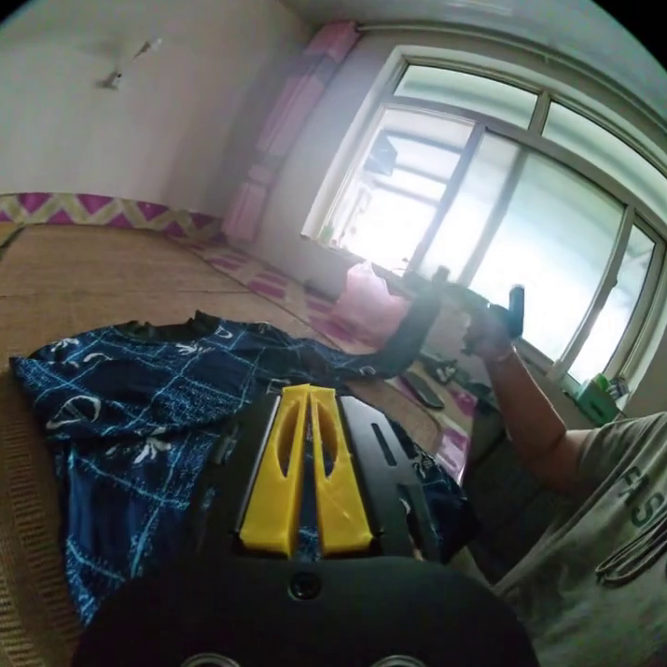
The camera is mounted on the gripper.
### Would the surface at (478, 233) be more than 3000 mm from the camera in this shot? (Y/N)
N

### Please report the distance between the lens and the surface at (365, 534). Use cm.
5.5 cm

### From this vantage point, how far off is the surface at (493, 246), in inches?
57.8 in

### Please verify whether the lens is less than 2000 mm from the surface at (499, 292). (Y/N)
Y

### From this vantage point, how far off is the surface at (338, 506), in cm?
6.3 cm

